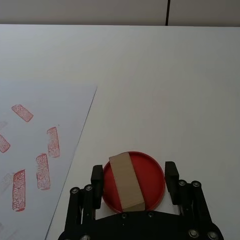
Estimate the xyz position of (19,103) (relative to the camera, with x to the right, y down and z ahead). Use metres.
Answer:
(-0.138, -0.022, 0.275)

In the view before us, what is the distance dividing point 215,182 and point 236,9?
0.340m

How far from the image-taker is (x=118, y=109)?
0.262 metres

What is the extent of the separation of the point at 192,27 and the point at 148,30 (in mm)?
88

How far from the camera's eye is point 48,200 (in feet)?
0.640

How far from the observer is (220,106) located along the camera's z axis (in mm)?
257

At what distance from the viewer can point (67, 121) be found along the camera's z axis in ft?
0.830

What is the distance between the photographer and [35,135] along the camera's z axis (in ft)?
0.794

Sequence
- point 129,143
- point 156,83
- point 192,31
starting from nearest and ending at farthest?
point 129,143
point 156,83
point 192,31

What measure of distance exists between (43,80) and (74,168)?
15.6 centimetres

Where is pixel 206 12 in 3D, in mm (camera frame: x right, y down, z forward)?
(166, -209, 368)

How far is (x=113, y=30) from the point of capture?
1.234 feet

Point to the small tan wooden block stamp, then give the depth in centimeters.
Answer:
(125, 181), 17.5 centimeters

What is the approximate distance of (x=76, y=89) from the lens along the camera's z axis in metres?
0.286

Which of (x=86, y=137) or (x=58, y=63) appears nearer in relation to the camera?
(x=86, y=137)

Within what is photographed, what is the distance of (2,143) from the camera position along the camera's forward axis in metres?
0.237

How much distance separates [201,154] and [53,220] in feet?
0.545

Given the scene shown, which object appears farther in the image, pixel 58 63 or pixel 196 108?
pixel 58 63
